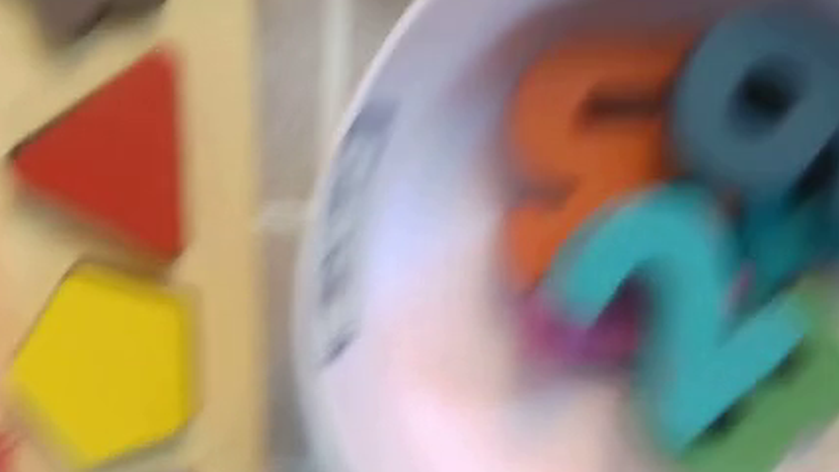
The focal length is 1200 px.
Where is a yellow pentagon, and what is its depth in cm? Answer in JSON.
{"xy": [103, 366], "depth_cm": 22.4}
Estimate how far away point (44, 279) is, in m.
0.23
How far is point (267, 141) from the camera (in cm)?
22.3
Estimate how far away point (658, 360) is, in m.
0.21
